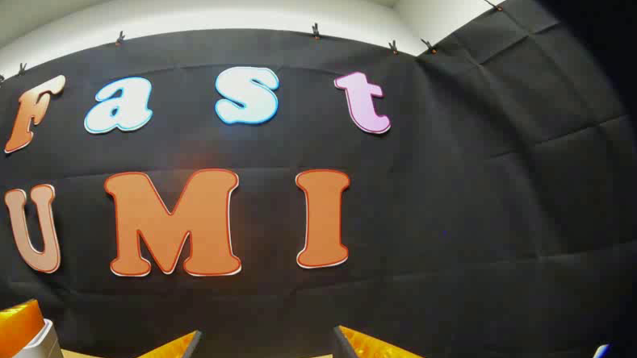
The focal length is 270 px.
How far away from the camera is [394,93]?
937mm

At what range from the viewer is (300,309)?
0.65 meters

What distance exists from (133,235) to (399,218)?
2.549ft

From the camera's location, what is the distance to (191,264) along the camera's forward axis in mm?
557

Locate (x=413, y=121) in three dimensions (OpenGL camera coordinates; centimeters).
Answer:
(36.8, 25.4, -91.8)

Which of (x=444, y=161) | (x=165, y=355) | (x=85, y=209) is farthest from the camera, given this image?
(x=444, y=161)

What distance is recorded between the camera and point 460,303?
0.77 m

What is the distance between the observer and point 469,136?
0.91 metres

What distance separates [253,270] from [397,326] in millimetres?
559

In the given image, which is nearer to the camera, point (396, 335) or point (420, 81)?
point (396, 335)

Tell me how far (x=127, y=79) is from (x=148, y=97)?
0.14m

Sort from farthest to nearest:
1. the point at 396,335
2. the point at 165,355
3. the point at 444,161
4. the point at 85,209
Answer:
1. the point at 444,161
2. the point at 396,335
3. the point at 85,209
4. the point at 165,355

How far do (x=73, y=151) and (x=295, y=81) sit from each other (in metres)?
0.74

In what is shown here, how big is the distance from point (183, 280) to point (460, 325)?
1006 millimetres

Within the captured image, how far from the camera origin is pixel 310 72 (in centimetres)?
82.8

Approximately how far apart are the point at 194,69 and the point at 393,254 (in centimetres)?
92.3

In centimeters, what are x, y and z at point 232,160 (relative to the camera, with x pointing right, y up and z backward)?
(-22.1, 6.1, -65.2)

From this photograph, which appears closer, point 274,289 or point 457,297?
point 274,289

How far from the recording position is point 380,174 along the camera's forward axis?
0.80 metres

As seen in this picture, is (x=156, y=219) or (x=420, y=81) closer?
(x=156, y=219)

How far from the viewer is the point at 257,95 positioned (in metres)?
0.73

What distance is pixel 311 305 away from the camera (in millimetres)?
658

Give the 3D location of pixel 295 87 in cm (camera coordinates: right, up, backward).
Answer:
(-5.7, 33.7, -78.9)
